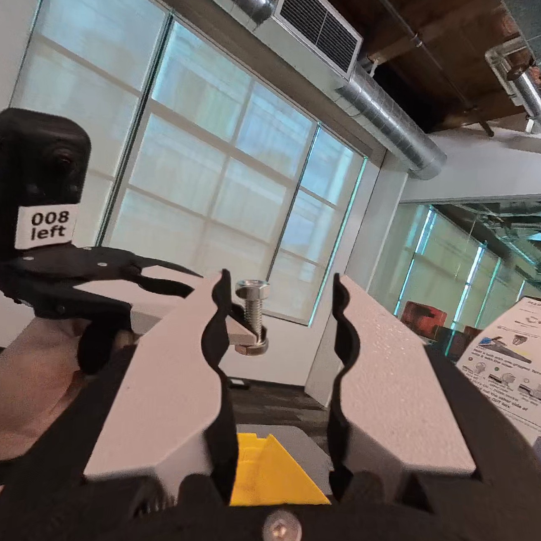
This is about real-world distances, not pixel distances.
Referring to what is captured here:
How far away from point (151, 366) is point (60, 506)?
0.109 ft

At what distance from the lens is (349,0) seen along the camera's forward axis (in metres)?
2.853

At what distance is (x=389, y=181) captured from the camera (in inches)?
147.32

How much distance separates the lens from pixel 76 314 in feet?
0.579

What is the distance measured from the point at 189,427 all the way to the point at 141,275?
0.543 ft

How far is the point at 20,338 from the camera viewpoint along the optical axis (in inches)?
8.49

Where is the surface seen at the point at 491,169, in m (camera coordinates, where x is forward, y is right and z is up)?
(2.943, 1.973, 0.872)

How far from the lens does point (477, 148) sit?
312.6cm

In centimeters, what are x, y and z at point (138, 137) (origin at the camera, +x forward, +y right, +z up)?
(276.3, -101.6, 100.8)

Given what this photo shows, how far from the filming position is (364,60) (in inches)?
116.87

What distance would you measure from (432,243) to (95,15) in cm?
436.1

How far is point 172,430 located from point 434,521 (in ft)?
0.164

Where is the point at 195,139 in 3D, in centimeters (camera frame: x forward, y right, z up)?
(297.3, -61.4, 108.3)

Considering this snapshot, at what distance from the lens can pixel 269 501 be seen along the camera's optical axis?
0.542 meters

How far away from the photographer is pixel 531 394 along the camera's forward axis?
0.444 metres

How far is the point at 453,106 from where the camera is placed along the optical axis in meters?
3.491
